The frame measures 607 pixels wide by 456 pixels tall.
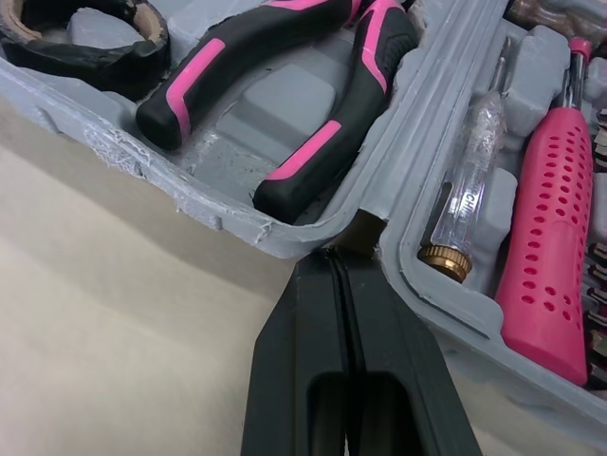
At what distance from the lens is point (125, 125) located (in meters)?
0.094

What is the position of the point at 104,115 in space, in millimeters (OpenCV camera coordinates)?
(-49, -28, 92)

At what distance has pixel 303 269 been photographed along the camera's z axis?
82mm

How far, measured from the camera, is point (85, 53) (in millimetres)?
96

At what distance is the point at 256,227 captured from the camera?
0.284ft

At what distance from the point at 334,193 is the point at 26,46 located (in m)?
0.088

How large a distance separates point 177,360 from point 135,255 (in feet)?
0.098

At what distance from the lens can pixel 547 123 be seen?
13.4 cm

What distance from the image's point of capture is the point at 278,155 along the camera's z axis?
0.111 m

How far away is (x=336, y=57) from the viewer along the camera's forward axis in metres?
0.131

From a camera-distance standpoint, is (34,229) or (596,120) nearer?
(34,229)

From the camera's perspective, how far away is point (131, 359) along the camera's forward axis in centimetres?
8.6

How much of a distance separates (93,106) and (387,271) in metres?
0.082

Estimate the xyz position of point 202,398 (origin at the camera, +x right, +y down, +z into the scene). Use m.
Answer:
(-0.023, 0.039, 0.086)

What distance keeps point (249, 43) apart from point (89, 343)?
0.096 m

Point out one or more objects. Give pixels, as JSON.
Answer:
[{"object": "clear tester", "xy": [465, 189]}]

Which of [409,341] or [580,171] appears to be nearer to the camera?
[409,341]

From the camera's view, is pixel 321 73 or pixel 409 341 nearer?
pixel 409 341
